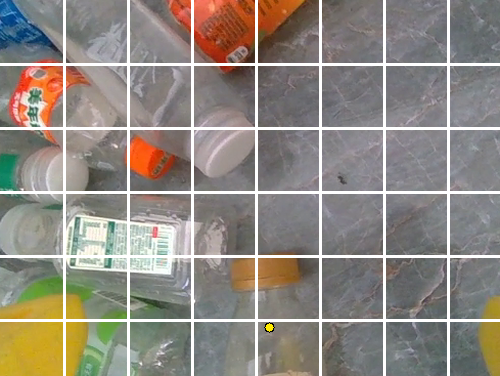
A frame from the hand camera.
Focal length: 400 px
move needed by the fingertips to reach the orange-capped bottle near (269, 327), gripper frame 1 cm to the left, 10 cm down, 8 cm forward.
